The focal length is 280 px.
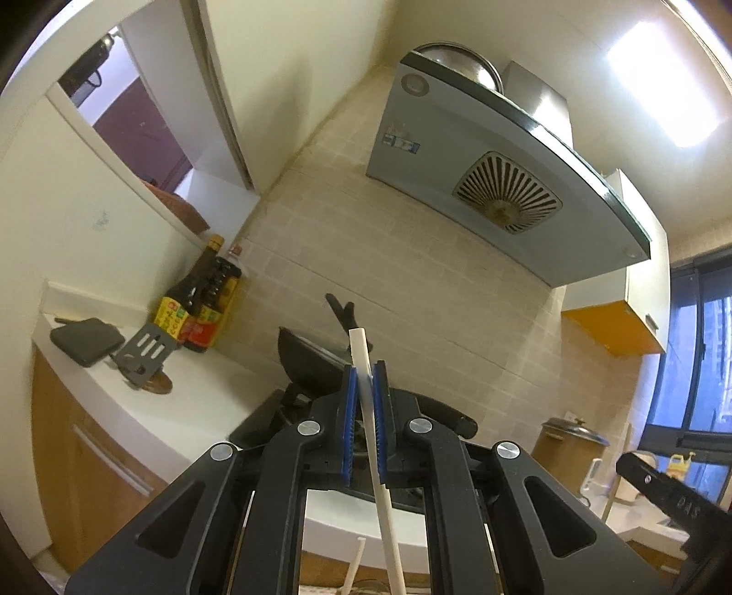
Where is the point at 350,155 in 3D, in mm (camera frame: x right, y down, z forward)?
(-56, -544, 932)

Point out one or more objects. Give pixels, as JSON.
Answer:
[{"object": "white chopstick", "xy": [366, 366]}]

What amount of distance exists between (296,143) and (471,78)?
2.020 ft

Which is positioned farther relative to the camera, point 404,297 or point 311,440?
point 404,297

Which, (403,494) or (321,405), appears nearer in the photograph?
(321,405)

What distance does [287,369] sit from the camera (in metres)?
0.496

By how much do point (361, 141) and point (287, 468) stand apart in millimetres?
1104

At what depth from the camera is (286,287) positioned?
2.744 ft

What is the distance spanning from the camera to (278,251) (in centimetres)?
84.7

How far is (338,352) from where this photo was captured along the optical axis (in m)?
0.473

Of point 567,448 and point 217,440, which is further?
point 567,448

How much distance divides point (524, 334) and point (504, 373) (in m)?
0.172

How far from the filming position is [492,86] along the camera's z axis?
51.9 centimetres

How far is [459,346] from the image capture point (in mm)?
895

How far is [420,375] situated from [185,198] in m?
1.001

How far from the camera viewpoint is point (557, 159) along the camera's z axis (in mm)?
495

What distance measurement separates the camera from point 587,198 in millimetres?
538

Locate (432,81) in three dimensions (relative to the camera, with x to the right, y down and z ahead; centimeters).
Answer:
(14.7, -49.2, 46.7)
